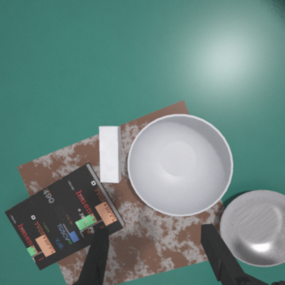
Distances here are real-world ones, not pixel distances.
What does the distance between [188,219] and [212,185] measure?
103 millimetres

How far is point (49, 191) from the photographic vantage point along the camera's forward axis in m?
0.47

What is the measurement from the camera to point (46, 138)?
478 mm

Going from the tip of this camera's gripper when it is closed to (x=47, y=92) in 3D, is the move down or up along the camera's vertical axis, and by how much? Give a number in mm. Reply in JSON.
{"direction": "up", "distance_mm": 169}

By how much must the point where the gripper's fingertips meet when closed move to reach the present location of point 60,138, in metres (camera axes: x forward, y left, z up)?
(0.326, 0.186, 0.071)

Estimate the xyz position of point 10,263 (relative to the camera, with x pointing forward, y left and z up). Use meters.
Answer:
(0.528, 0.320, -0.293)

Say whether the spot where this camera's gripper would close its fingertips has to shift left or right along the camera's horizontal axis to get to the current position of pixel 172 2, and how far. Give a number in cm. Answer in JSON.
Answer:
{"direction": "right", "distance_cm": 4.8}

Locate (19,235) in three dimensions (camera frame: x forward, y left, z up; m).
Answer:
(0.491, 0.277, -0.209)

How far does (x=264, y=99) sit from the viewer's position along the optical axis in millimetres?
405

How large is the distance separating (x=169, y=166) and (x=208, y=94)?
160mm

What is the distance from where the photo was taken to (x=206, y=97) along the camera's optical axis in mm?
419

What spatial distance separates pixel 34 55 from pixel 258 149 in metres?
0.49

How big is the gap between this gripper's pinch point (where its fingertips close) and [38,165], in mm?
417

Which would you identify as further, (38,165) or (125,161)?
(38,165)

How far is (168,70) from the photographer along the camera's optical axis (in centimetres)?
42.4

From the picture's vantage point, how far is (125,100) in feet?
1.45

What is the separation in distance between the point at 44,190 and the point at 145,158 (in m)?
0.23

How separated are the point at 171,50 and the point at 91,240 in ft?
1.39

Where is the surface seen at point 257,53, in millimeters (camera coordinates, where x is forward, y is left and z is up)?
(398, -211, 162)

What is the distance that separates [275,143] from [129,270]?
0.40 meters

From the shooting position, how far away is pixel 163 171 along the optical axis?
442 mm

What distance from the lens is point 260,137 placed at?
1.356ft

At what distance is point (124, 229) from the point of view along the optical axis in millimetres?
474

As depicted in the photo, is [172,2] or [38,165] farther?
[38,165]
